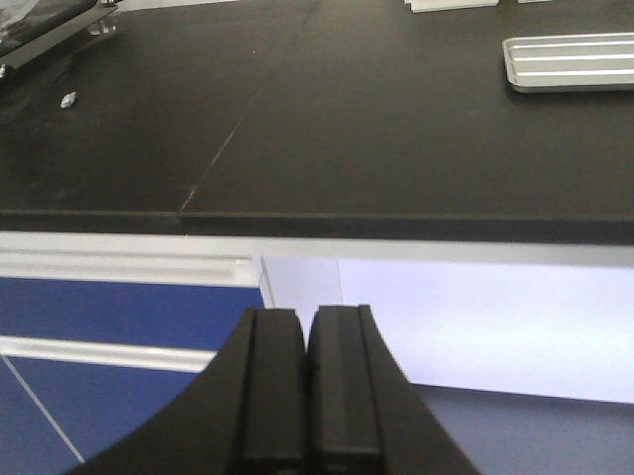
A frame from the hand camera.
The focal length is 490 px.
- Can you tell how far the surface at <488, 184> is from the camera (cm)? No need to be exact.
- 38 cm
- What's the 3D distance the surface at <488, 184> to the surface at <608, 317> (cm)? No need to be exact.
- 65 cm
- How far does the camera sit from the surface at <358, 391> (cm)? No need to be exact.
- 9 cm
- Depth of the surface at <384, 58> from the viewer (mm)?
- 628 mm
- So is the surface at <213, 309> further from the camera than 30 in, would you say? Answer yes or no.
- no
